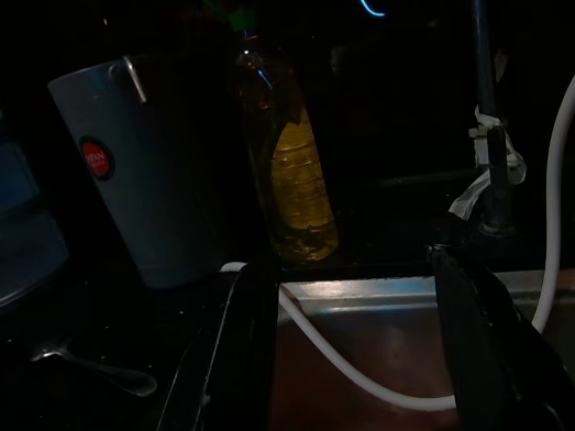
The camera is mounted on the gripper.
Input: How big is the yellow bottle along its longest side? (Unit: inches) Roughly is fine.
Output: 10 inches
